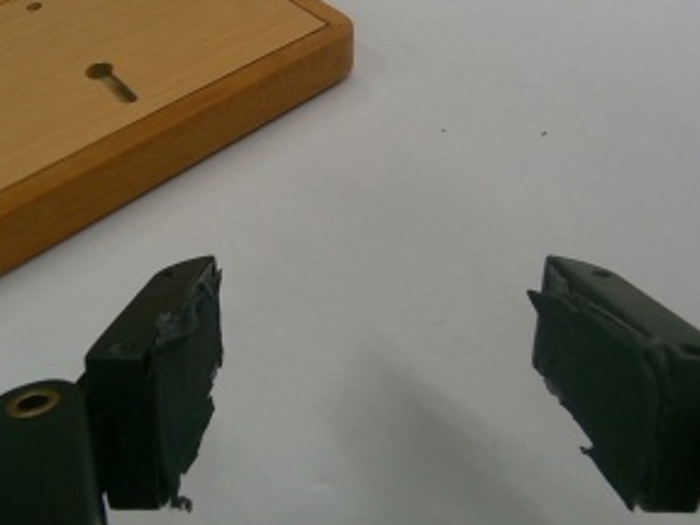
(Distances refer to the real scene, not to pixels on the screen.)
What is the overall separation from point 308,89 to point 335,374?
11.0cm

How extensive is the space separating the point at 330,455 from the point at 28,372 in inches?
3.35

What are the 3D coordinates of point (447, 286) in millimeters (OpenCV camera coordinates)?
(29, 7, 158)

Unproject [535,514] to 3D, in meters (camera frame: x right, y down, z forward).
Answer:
(0.043, 0.058, 0.123)

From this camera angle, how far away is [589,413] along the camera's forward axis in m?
0.082

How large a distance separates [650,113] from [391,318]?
0.135 m

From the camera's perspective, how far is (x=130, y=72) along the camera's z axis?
18.1cm

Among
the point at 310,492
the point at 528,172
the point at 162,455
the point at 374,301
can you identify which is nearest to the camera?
the point at 162,455

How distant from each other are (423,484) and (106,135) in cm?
13.6

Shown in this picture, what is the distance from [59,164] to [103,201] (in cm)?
1.7

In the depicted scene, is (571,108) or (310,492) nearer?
(310,492)

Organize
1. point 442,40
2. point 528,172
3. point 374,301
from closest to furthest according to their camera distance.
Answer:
point 374,301, point 528,172, point 442,40

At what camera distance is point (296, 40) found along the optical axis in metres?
0.192

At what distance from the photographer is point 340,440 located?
0.432 feet

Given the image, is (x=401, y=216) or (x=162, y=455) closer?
(x=162, y=455)

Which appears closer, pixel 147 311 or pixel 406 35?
pixel 147 311

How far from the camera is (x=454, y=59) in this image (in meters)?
0.221

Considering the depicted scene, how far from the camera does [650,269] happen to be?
6.37 inches

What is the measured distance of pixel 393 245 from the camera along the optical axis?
0.545ft

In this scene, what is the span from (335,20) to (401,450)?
154mm

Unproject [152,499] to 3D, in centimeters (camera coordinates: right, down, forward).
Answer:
(-2.6, 3.1, 6.9)

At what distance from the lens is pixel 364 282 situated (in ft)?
0.519

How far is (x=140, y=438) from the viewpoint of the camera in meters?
0.067
